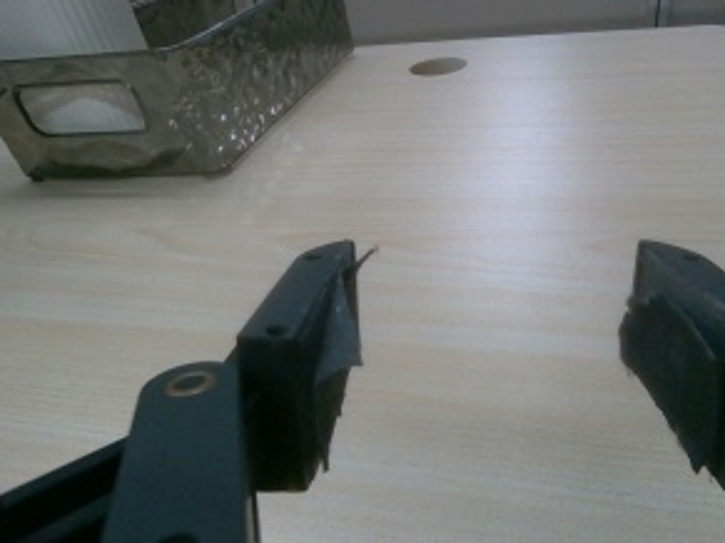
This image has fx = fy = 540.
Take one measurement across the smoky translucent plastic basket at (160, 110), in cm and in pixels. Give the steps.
Physical span ≈ 28.3 cm
Edges: (5, 144), (348, 30)
Span in the image = √((348 - 5)² + (144 - 30)²) = 361 px
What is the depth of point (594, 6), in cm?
154.4
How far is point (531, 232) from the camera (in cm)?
25.4
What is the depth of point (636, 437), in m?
0.162
